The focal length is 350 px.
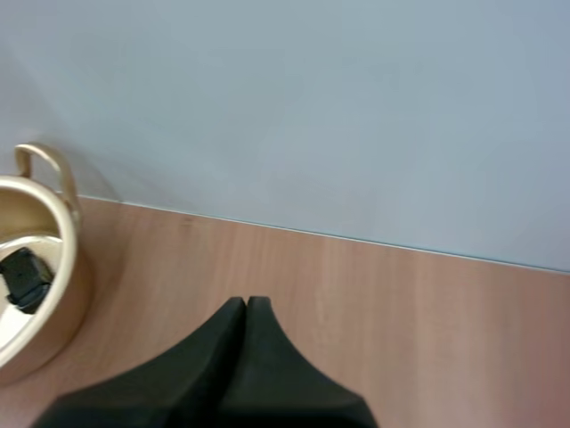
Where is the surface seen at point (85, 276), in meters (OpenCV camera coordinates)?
(-0.169, 0.049, 0.285)

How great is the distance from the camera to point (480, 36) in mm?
139

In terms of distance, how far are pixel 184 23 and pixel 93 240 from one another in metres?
0.239

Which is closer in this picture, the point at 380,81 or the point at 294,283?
the point at 380,81

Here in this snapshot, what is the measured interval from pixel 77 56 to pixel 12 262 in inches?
7.84

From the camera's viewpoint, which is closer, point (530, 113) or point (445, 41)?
point (445, 41)

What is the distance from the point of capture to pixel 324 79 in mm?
172

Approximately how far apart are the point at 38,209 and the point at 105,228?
58mm

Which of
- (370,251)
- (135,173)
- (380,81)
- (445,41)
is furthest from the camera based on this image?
(370,251)

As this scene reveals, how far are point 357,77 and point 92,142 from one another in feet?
0.667

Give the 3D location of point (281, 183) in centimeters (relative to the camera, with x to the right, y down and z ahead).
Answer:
(-0.4, -2.6, 26.0)

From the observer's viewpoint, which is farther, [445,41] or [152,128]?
[152,128]

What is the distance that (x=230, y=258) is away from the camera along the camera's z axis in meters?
0.311

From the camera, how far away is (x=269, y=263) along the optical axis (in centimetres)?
30.8

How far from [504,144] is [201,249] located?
245mm

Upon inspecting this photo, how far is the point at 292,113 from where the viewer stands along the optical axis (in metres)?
0.196

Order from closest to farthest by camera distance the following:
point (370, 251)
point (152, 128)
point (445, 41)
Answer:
1. point (445, 41)
2. point (152, 128)
3. point (370, 251)

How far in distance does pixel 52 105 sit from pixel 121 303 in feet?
0.531

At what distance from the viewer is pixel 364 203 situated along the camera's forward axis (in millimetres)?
264

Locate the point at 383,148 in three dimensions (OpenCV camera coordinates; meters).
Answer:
(0.058, -0.042, 0.208)

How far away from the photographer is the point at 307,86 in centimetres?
17.8

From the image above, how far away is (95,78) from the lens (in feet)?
0.654

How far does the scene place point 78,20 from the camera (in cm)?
16.7
